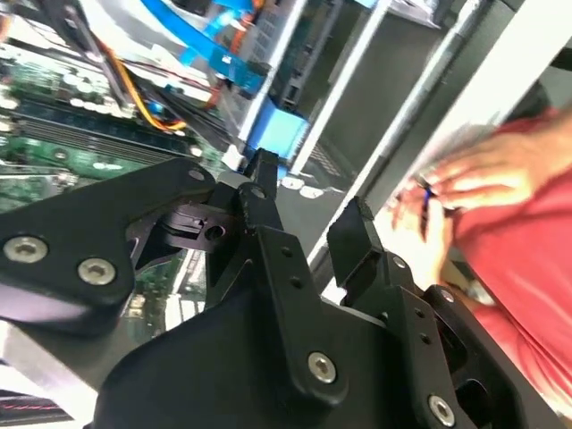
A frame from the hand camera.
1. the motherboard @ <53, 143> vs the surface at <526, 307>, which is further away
surface at <526, 307>
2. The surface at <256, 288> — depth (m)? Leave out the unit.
0.081
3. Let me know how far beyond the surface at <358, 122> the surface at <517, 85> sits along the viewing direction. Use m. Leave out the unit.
0.171
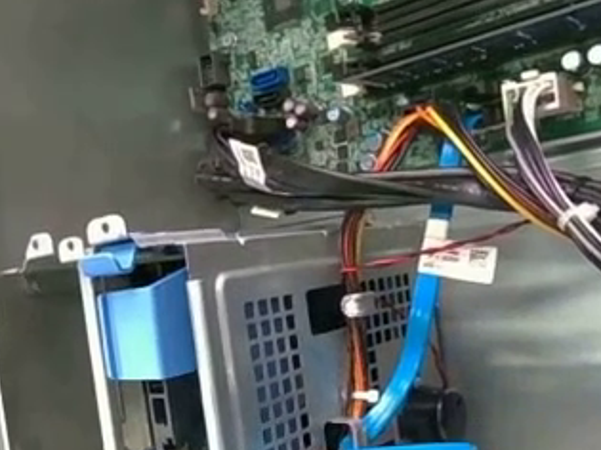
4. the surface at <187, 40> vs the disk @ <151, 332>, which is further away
surface at <187, 40>
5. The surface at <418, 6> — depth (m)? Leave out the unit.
0.305
